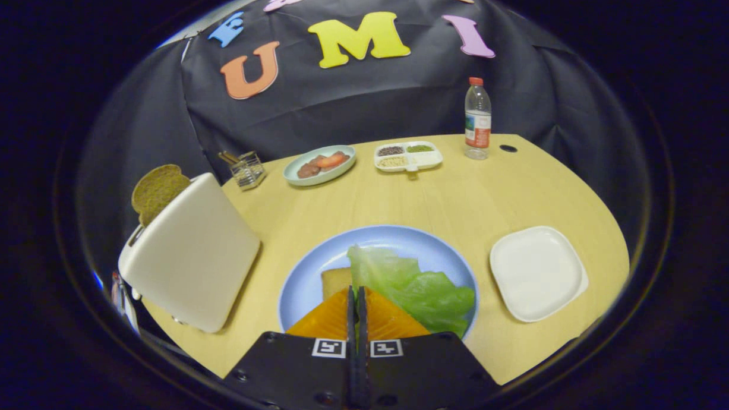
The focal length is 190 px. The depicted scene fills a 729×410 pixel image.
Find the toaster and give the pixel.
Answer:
[188, 252]

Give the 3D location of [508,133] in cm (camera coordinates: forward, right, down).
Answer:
(60.8, 64.3, -36.7)

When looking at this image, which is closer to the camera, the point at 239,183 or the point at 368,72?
the point at 239,183

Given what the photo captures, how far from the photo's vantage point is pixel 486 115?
0.32 metres

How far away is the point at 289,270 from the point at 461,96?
842 millimetres

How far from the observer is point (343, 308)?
4.08 inches

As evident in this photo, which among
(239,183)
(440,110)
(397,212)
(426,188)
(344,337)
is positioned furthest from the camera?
(440,110)

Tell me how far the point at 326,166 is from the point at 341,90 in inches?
16.11

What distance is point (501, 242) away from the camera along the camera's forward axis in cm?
19.9

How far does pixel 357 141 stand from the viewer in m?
0.73

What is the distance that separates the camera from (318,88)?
0.59m

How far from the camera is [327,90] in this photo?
23.55 inches

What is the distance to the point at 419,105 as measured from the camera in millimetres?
620

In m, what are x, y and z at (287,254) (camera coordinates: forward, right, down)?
(0.266, -0.116, 0.085)

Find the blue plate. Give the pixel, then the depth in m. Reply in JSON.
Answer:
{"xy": [312, 267], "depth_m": 0.210}

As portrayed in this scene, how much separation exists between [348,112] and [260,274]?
67.9 cm

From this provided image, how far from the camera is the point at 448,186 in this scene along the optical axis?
33.9 centimetres

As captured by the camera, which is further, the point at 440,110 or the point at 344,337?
the point at 440,110

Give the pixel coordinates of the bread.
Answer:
(335, 281)

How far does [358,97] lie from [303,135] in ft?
0.94
